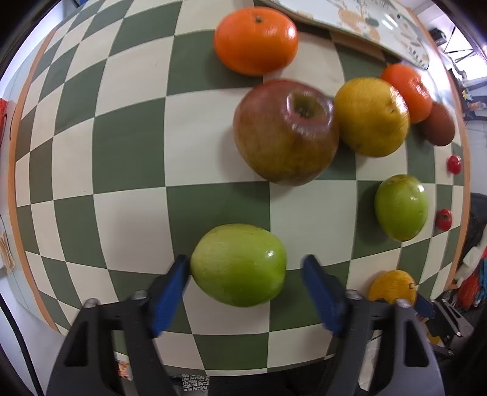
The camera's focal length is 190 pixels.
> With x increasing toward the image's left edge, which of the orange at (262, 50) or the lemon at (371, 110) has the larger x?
The orange
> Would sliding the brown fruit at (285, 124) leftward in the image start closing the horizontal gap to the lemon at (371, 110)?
No
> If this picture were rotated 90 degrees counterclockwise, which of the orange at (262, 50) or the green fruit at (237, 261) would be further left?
The orange
